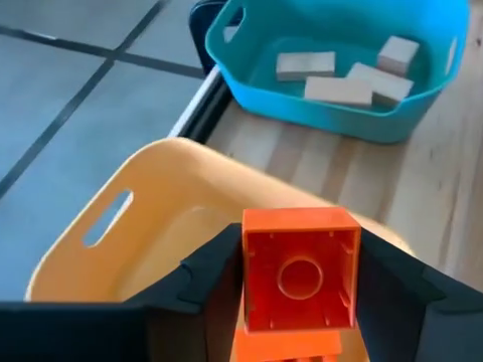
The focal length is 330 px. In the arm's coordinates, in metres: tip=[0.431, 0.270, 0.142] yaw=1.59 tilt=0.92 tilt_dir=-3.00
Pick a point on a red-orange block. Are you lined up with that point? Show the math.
Red-orange block: pixel (300, 282)
Where the gripper would land if lowered straight down: (297, 241)
Gap right in the picture ≈ 0.001 m
Gap up in the picture ≈ -0.017 m
Picture right, in the arm's axes = (cos(yaw), sin(yaw)) = (cos(1.59), sin(1.59)) = (-0.019, 1.000)
Picture up, in the arm's axes = (-sin(yaw), cos(yaw)) = (-1.000, -0.019)
Move = gap right · picture right + gap up · picture up = 0.001 · (-0.019, 1.000) + (-0.017) · (-1.000, -0.019) = (0.017, 0.001) m
Goal = tip + move = (0.431, 0.270) + (0.017, 0.001) = (0.448, 0.271) m
Length of the move = √(0.017² + 0.001²) = 0.017 m
Lined up (within 0.02 m)? 0.017 < 0.02, so yes
